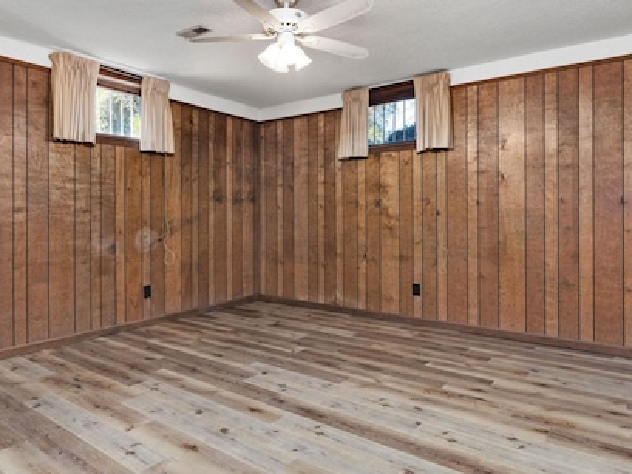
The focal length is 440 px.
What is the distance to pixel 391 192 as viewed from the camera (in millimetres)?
4895

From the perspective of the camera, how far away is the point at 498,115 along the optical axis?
431 cm

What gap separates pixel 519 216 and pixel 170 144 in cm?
357

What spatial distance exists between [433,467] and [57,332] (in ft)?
10.9

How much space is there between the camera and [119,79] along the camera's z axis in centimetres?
413

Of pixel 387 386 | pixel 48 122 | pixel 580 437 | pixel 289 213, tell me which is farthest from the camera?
pixel 289 213

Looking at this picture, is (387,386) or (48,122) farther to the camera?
(48,122)

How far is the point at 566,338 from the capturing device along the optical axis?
13.4 ft

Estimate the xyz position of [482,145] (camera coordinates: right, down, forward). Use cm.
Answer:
(161, -90, 440)

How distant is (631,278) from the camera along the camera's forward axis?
12.6ft

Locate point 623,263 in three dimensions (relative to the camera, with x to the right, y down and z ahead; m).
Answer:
(2.51, 0.20, 3.85)

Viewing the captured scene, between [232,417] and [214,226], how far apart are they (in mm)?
3145

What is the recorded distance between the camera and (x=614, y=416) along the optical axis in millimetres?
2743

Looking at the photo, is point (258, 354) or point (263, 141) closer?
point (258, 354)

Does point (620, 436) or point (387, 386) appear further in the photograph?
point (387, 386)

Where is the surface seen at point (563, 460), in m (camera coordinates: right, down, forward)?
(1.15, 1.05, 2.23)

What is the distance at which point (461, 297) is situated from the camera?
4.54m

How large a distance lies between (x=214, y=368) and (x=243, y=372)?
0.83 ft

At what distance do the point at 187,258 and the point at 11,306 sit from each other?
1.90m

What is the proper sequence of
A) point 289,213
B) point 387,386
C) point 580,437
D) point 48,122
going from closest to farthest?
point 580,437 → point 387,386 → point 48,122 → point 289,213

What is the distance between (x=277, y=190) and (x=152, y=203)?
176cm

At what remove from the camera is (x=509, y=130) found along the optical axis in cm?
426

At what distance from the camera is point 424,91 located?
4.54 meters
